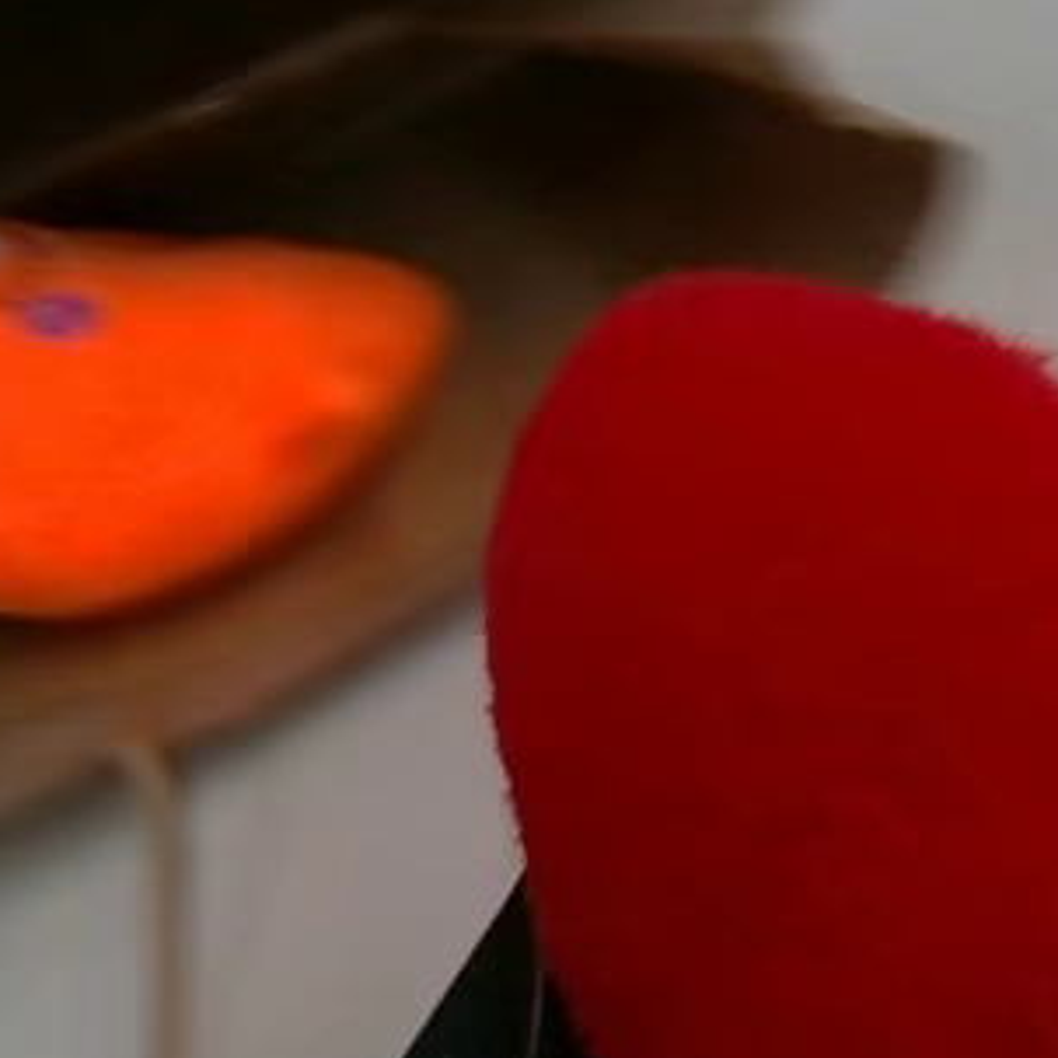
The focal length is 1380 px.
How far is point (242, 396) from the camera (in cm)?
19.3
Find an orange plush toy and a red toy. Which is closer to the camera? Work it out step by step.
Orange plush toy: pixel (33, 420), depth ≈ 18.2 cm
Red toy: pixel (839, 602), depth ≈ 6.1 cm
Depths: 6.1 < 18.2
Answer: red toy
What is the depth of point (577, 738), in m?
0.066
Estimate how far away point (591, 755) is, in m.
0.065
